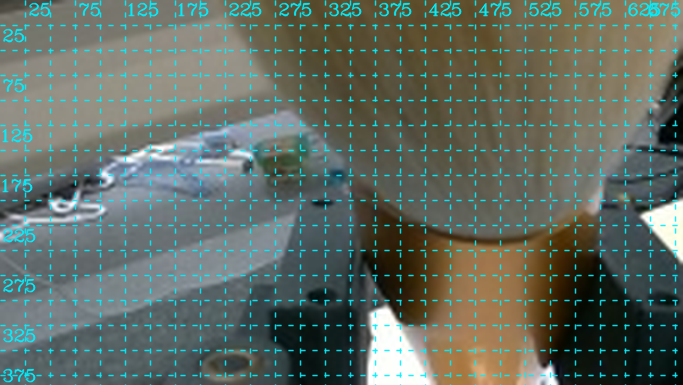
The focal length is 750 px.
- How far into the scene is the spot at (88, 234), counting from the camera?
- Looks like 1857 mm.
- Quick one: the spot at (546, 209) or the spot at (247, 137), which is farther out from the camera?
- The spot at (247, 137) is deeper.
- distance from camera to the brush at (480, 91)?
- Estimated at 62 mm.
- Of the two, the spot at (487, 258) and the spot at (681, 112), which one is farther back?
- The spot at (681, 112) is further.
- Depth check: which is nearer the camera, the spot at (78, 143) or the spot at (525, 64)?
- The spot at (525, 64).
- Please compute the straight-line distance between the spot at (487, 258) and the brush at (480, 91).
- Roughly 21 mm.
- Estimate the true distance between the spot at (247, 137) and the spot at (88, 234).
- Best guess: 524 mm.
